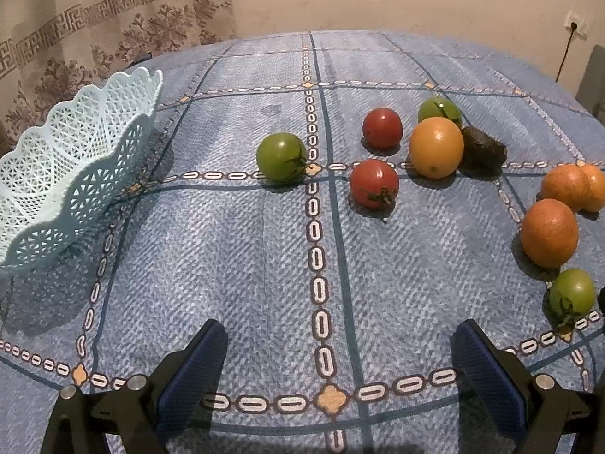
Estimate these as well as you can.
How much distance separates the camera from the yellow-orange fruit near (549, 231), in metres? Around 0.116 m
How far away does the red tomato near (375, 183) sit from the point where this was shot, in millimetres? Around 141 mm
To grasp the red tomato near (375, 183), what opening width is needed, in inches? Around 1.0 in
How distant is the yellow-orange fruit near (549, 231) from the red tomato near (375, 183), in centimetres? Around 9.6 cm
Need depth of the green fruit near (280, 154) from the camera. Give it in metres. Around 0.149 m
